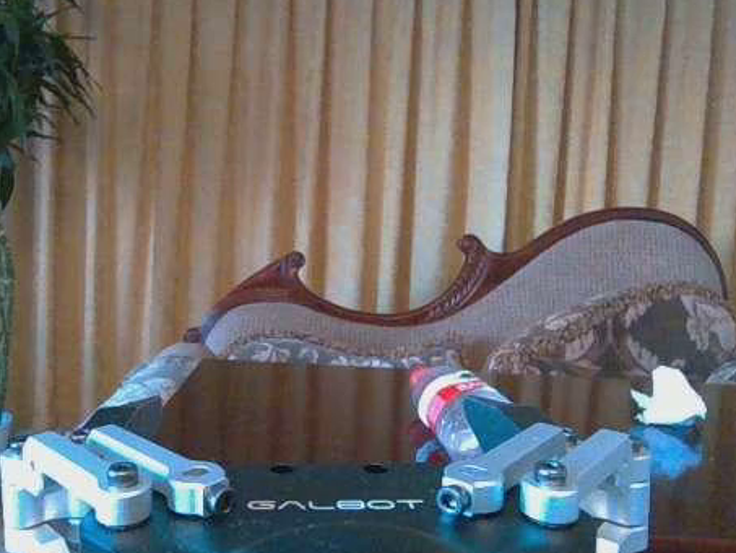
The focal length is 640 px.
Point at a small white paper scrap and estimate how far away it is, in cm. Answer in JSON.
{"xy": [675, 402], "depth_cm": 66.3}
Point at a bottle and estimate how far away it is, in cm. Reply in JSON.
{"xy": [439, 386], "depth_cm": 61.1}
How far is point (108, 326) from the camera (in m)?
2.636
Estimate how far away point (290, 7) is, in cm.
252.9
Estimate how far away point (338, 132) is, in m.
2.549
